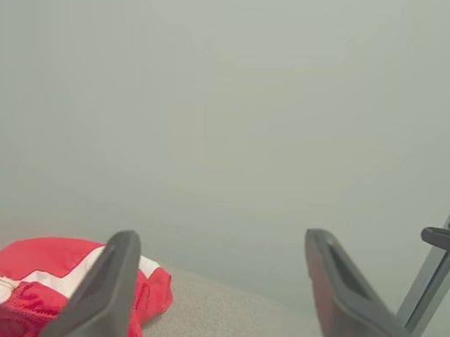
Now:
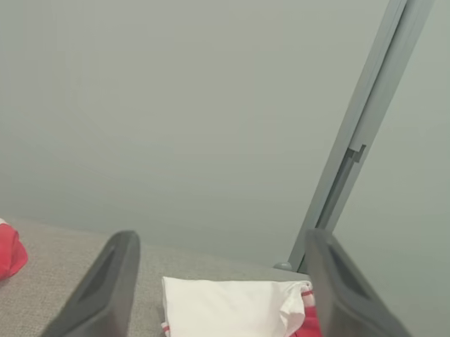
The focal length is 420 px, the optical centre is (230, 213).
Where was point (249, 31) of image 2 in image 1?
[373, 106]
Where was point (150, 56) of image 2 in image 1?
[279, 125]
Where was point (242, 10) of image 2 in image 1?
[367, 88]
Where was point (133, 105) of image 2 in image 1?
[257, 167]
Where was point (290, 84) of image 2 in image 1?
[408, 157]
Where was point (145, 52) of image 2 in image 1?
[275, 121]
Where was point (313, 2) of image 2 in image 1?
[438, 82]
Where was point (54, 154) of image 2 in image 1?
[183, 203]
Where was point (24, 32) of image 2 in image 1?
[174, 100]
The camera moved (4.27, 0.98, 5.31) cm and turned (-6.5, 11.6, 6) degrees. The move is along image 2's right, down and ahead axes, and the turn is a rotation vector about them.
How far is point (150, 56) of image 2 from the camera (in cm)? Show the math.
Match in image 1: (279, 125)
Lens distortion: small
Without the rotation = (279, 125) rotated by (6.5, -11.6, -6) degrees = (182, 74)
Shift in x = 182 − 150 = 32 px
Pixels from centre = 182 − 230 = -48 px
Depth = (focal length × move right − pixels from centre × move ahead) / shift = (420 × 4.27 − (-48) × 5.31) / 32 = (1793.4 − (-254.88)) / 32 = 2048.28 / 32 = 64.0 cm
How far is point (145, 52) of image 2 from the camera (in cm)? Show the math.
Match in image 1: (275, 121)
Lens distortion: small
Without the rotation = (275, 121) rotated by (6.5, -11.6, -6) degrees = (177, 69)
Shift in x = 177 − 145 = 32 px
Pixels from centre = 177 − 230 = -53 px
Depth = (focal length × move right − pixels from centre × move ahead) / shift = (420 × 4.27 − (-53) × 5.31) / 32 = (1793.4 − (-281.43)) / 32 = 2074.83 / 32 = 64.8 cm
